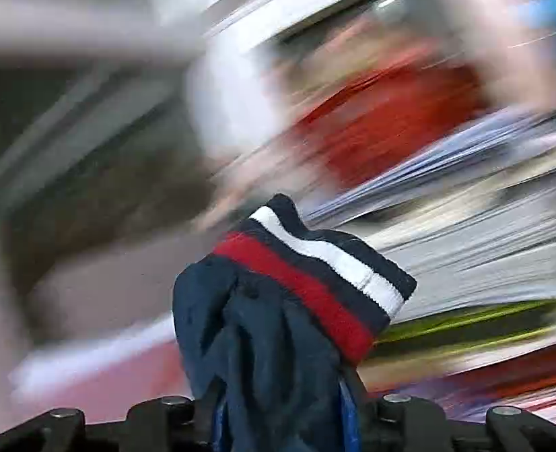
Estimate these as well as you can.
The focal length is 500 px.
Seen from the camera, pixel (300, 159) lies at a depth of 49.3 cm.
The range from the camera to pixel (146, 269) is 44.9 cm.
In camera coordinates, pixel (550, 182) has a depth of 26.6 cm.
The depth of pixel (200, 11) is 65.3 cm.
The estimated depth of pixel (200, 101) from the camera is 66.3 cm.
